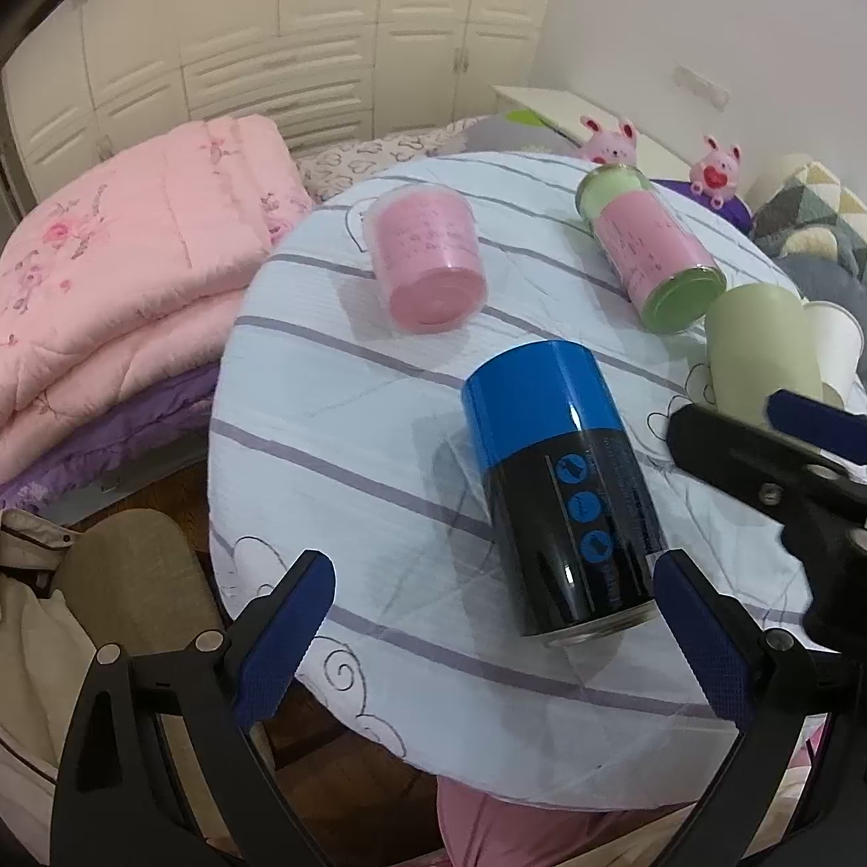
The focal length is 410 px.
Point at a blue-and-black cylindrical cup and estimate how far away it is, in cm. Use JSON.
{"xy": [561, 493], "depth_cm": 13.3}
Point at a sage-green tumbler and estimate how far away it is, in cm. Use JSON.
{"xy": [761, 353], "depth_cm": 19.5}
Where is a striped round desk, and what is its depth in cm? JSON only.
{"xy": [341, 427], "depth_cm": 19.3}
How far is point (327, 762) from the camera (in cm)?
61.6
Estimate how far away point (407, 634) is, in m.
0.154
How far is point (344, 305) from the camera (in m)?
0.228
